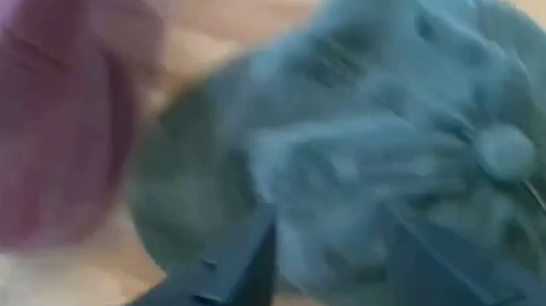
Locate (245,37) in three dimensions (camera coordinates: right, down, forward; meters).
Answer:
(-0.017, -0.074, 0.269)

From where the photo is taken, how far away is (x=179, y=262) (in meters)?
0.250

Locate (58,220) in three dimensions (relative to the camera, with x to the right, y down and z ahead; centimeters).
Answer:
(-13.3, 4.2, 26.8)

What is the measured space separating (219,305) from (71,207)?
24.0 cm

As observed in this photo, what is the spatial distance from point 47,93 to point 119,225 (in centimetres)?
11.6

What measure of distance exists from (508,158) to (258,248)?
0.123m

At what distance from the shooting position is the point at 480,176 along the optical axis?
0.159m

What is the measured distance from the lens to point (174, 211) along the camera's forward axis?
244 millimetres

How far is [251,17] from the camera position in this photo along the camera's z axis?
267 mm

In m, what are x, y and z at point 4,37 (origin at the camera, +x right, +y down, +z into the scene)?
(-0.122, -0.053, 0.196)

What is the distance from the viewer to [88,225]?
0.289 meters

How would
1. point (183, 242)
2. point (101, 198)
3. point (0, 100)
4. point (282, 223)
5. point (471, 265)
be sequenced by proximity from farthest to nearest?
1. point (101, 198)
2. point (183, 242)
3. point (0, 100)
4. point (282, 223)
5. point (471, 265)

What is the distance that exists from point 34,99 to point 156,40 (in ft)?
0.308

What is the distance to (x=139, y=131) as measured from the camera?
0.288 metres

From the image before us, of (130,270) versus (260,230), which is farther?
(130,270)

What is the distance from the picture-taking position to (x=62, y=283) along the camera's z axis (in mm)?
320

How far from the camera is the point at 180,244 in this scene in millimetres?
247

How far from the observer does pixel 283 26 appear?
262 millimetres

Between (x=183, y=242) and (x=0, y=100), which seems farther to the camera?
(x=183, y=242)

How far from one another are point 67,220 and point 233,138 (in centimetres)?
12.8

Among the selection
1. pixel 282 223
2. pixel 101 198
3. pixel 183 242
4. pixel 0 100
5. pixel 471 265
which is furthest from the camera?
pixel 101 198

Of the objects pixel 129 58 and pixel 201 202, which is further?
pixel 129 58

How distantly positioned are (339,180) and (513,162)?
6.7 centimetres
